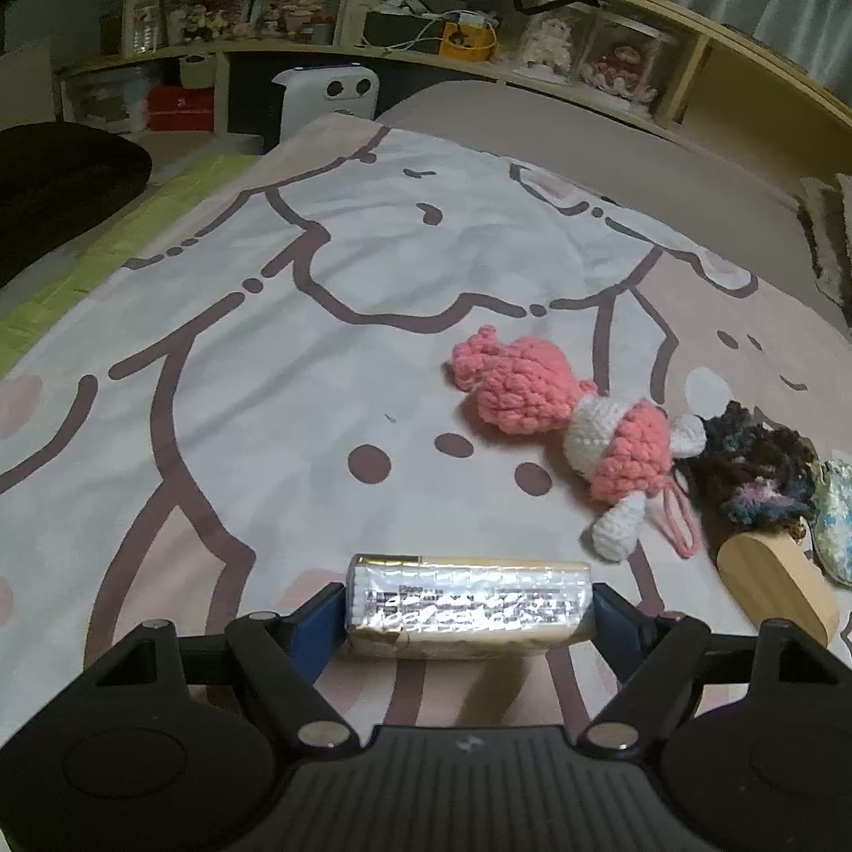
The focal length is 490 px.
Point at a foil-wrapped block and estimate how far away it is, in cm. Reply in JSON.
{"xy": [409, 607], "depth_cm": 12.3}
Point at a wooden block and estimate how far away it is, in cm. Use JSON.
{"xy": [765, 572], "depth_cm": 22.2}
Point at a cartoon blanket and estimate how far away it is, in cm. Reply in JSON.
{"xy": [248, 412], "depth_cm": 21.1}
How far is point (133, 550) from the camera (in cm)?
15.7
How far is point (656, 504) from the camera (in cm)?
25.6
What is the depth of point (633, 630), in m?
0.114
